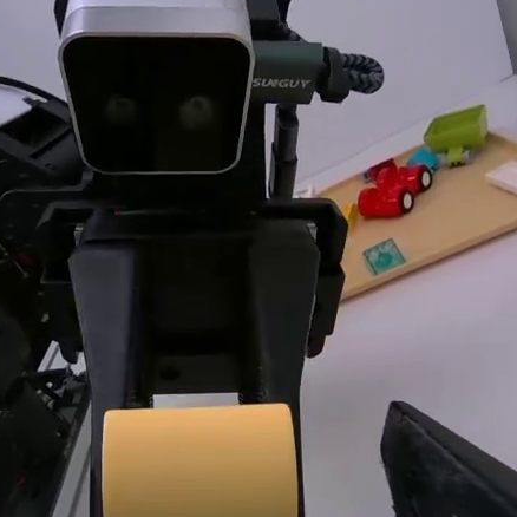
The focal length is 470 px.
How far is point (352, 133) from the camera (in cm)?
75.9
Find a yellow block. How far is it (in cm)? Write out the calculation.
Position in the image: (187, 472)
Edge pixels: (103, 470), (295, 470)
Apparent size = 295 - 103 = 192 px
True size ≈ 3.0 cm
Distance from the camera = focal length × true size / apparent size = 470 × 3.0 / 192 = 7.3 cm
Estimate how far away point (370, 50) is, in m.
0.700
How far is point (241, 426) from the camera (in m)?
0.075
